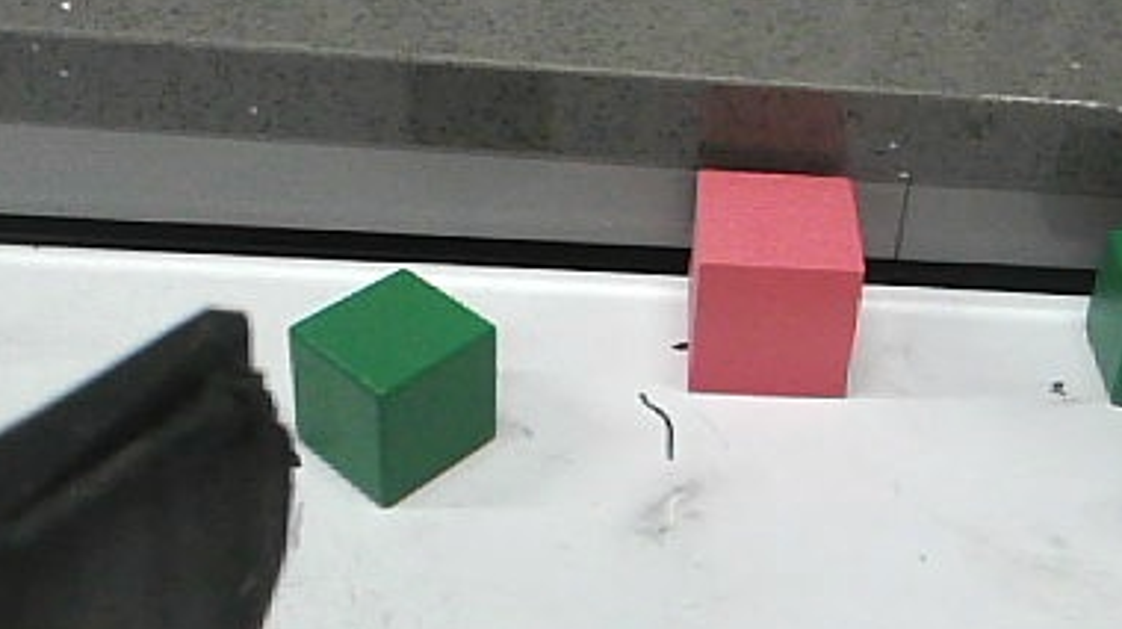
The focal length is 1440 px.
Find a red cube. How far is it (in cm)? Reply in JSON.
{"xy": [780, 261], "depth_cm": 50.9}
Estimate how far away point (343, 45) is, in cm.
54.1
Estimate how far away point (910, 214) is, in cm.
58.5
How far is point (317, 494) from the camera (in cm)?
47.6
